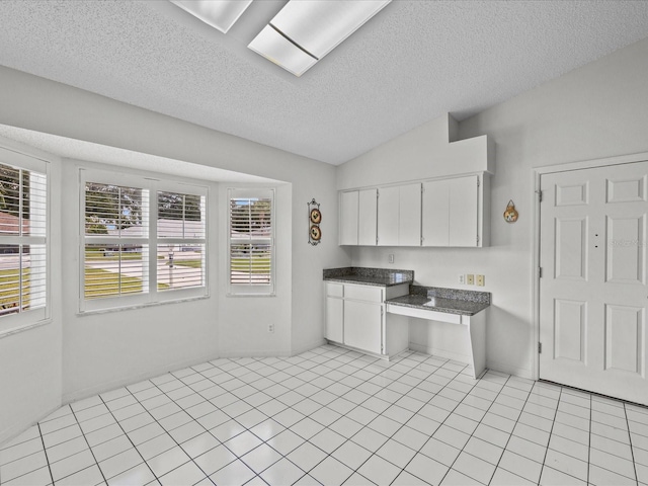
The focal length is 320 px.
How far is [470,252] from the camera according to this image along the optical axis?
365cm

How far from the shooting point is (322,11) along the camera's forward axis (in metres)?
1.94

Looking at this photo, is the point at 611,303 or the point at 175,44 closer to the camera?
the point at 175,44

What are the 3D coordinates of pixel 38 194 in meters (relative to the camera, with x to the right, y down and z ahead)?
(-2.26, -0.38, 2.54)

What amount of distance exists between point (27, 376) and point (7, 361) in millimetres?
222

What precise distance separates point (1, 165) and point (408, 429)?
3.49 meters

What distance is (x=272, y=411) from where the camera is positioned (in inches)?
104

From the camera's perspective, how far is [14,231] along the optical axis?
234cm

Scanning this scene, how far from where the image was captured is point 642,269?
2727 mm

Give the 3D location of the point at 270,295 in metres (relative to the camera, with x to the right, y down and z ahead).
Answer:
(-0.65, 0.64, 3.94)

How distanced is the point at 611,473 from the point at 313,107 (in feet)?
11.2

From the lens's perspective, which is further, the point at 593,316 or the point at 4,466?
the point at 593,316

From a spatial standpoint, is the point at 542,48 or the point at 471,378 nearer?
the point at 542,48

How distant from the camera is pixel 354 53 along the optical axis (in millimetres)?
2377

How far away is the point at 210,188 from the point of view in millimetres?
3771

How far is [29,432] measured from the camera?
234 cm

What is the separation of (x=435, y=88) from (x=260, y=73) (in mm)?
1617

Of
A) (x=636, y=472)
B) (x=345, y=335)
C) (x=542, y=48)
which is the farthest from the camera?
(x=345, y=335)

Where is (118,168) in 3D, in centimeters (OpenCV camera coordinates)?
(-197, -71, 308)

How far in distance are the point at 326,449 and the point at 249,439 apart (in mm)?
554

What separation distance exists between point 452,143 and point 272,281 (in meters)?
2.59

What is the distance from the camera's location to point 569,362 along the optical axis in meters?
3.06

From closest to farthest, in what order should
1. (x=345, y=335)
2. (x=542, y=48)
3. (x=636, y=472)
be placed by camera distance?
(x=636, y=472), (x=542, y=48), (x=345, y=335)
